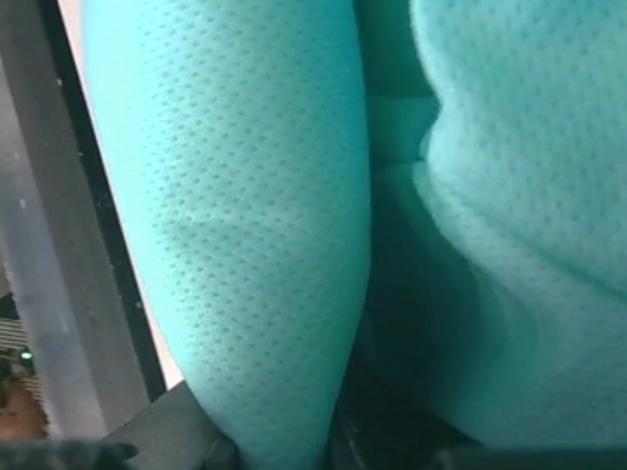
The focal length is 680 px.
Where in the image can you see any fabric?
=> column 239, row 162
